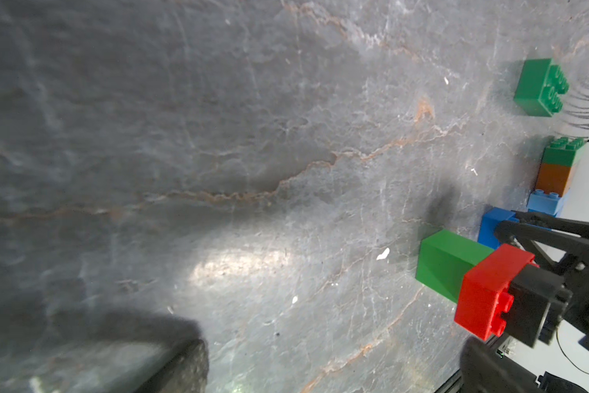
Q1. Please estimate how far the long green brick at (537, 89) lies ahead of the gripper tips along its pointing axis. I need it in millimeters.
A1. 172 mm.

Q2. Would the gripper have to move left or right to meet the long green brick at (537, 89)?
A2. Right.

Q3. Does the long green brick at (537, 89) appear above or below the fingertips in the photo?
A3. Above.

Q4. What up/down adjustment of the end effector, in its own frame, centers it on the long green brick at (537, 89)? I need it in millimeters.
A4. Up: 67 mm.

